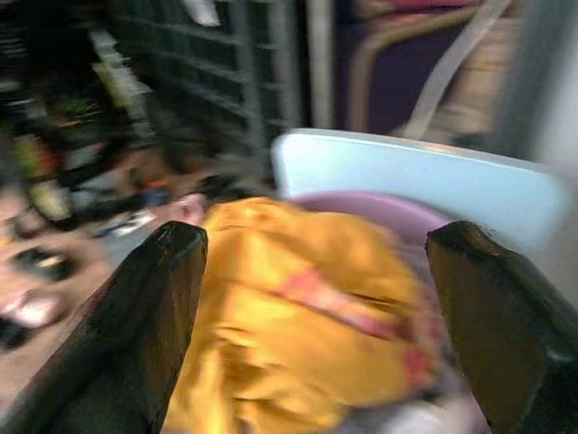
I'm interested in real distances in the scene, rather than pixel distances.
What distance separates the spot at pixel x=340, y=396 from the spot at pixel x=213, y=370?
10.0 centimetres
What distance separates the spot at pixel x=429, y=393 from the spot at pixel x=270, y=407?
11.9 centimetres
What distance separates the spot at pixel x=286, y=51 from the spot at pixel x=340, y=144?
71.5 centimetres
Compute the depth of the spot at pixel x=213, y=370 in camera coordinates.
27.8 centimetres
I need to know which of the spot at pixel x=429, y=393 and the spot at pixel x=20, y=321 is farther from the camera.
The spot at pixel x=20, y=321
